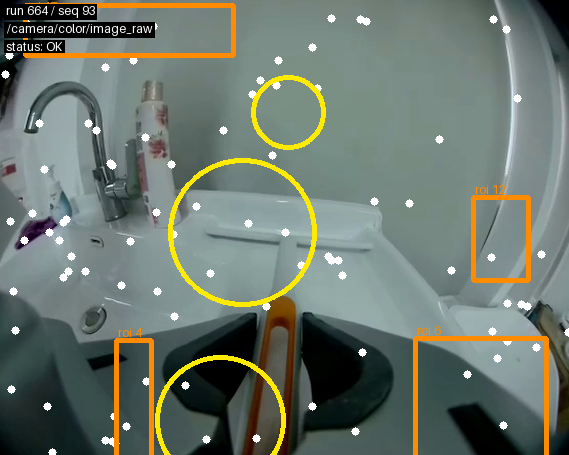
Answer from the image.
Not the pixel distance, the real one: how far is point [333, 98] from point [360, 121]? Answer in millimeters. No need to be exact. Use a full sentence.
A straight line from point [333, 98] to point [360, 121] would be 79 millimeters long.

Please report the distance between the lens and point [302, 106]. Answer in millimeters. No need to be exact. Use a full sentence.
Point [302, 106] appears at a camera distance of 299 millimeters.

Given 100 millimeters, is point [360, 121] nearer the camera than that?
no

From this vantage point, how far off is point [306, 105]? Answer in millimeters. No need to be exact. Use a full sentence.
The camera's distance to point [306, 105] comes out to 298 millimeters.

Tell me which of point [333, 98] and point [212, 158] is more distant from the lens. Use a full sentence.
Between point [333, 98] and point [212, 158], the one lying at greater depth is point [212, 158].

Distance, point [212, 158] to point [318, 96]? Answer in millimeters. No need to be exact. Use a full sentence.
Point [212, 158] and point [318, 96] are 287 millimeters apart.

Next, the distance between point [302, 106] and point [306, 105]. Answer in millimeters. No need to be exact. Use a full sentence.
The distance from point [302, 106] to point [306, 105] is 7 millimeters.

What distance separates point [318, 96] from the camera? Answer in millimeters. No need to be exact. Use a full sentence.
Relative to the camera, point [318, 96] sits at a depth of 290 millimeters.

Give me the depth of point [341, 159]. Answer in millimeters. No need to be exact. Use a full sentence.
The photo places point [341, 159] at a depth of 338 millimeters.

